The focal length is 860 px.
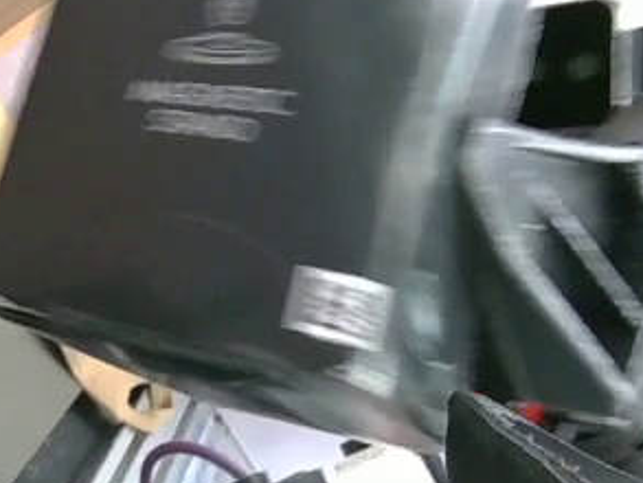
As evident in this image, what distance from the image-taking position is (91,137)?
99mm

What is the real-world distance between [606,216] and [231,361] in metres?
0.159

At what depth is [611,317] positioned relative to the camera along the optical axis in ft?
0.687

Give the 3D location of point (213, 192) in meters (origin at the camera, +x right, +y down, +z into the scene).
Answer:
(-0.012, -0.005, 0.094)

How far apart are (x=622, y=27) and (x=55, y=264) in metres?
0.244

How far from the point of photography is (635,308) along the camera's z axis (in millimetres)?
211

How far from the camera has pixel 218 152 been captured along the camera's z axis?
0.095 metres

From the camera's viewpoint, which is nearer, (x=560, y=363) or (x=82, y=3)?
(x=82, y=3)

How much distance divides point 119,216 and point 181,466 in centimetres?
52.7

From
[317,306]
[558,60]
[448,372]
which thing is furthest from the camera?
[558,60]

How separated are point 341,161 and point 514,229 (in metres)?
0.097

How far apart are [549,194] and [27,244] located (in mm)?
135

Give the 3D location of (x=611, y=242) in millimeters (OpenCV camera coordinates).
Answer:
(71, 1, 227)

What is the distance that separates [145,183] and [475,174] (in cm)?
8.5

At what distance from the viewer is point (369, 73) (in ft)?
0.314

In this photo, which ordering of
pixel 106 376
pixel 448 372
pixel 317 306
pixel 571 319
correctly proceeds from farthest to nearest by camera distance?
pixel 106 376 > pixel 571 319 > pixel 448 372 > pixel 317 306

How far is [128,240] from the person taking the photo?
0.309ft

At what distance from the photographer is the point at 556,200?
0.205 meters

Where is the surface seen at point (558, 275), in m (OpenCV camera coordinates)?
(0.053, 0.008, 0.204)

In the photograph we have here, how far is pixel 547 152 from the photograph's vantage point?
7.74 inches

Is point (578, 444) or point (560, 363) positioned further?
point (578, 444)

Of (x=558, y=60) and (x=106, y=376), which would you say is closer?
(x=558, y=60)

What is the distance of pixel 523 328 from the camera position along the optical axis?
0.629 feet
